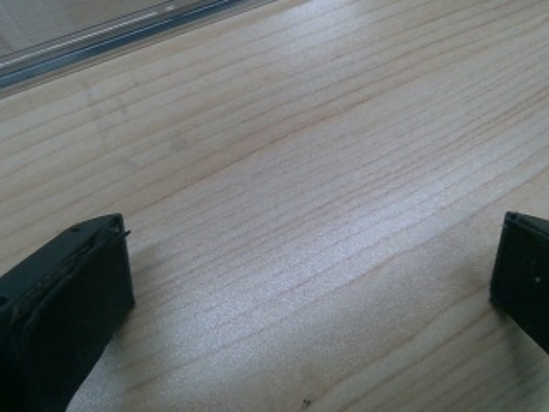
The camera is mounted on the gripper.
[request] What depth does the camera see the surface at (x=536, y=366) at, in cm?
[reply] 8.8 cm
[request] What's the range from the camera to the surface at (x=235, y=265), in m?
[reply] 0.099 m
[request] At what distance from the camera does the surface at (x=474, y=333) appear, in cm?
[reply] 9.2 cm
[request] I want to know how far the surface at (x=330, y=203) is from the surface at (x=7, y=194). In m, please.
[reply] 0.096 m
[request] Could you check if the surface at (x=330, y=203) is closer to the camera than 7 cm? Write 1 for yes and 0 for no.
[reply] 0
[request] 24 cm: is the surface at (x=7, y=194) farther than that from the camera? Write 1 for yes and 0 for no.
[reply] 0
